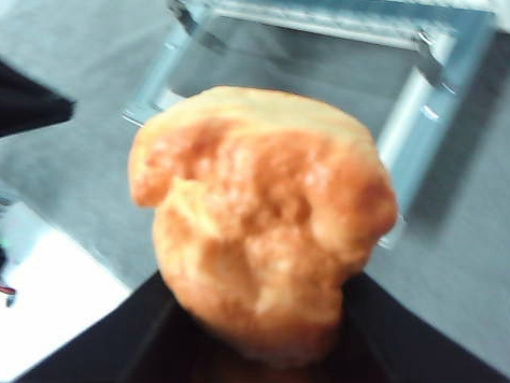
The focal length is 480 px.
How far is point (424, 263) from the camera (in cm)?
30.8
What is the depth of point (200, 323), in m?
0.08
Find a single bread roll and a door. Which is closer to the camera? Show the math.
Single bread roll: at (263, 218), depth ≈ 7.9 cm
Door: at (430, 110), depth ≈ 31.6 cm
Depths: 7.9 < 31.6
Answer: single bread roll
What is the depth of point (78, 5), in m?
0.70
